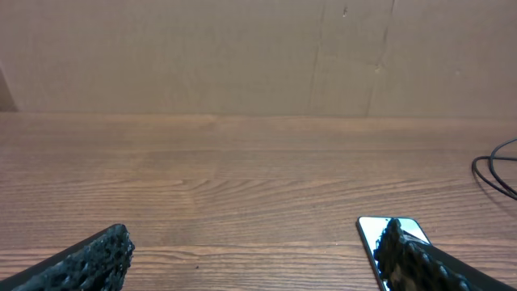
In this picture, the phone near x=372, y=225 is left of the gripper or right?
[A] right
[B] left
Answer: A
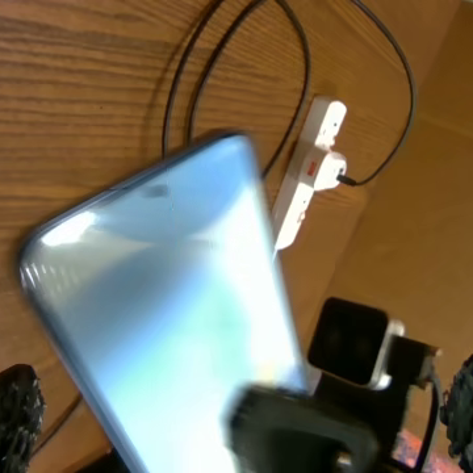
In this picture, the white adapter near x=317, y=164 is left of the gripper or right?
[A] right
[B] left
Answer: A
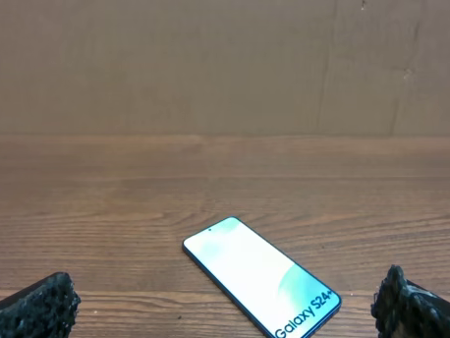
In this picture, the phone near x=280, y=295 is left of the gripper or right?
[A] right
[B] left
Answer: A
